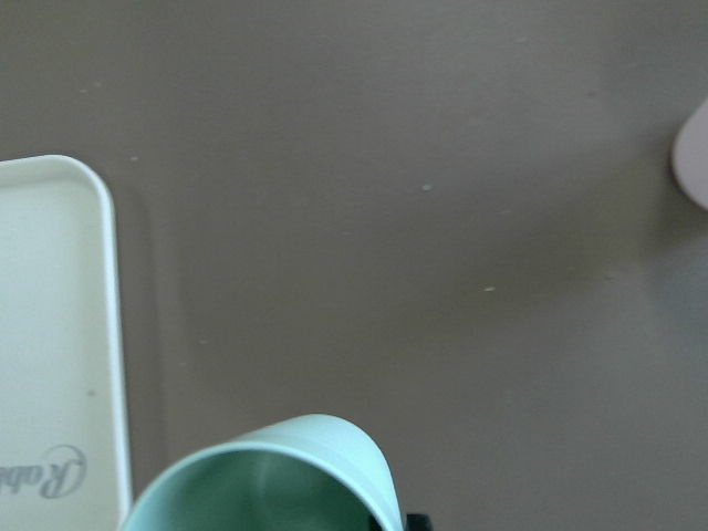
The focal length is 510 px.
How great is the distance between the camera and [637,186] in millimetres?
253

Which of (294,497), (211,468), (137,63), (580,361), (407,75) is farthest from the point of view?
(137,63)

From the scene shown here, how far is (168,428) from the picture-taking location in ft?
0.888

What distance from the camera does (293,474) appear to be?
217 millimetres

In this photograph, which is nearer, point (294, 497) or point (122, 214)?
point (294, 497)

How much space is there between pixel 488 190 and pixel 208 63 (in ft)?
0.562

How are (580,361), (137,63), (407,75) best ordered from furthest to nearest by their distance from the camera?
(137,63), (407,75), (580,361)

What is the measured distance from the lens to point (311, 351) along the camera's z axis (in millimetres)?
265

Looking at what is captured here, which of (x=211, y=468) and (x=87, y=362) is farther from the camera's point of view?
(x=87, y=362)

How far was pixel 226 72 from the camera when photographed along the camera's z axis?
0.287 meters

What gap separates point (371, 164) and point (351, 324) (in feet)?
0.280

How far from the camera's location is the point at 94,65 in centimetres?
29.8

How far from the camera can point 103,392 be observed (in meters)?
0.277

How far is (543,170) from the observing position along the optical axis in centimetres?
26.0

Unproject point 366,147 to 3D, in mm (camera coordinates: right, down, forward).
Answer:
(6, -62, 273)

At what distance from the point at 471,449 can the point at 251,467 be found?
0.108 metres

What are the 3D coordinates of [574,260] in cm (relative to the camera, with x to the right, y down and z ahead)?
(10.9, -0.2, 25.4)

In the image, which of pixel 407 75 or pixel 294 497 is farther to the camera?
pixel 407 75

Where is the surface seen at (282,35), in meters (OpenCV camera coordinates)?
(-0.041, -0.127, 0.285)

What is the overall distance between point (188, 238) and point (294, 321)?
0.075m

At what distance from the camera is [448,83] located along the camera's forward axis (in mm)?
271

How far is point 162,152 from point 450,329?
0.609 feet

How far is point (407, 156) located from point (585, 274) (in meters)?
0.107
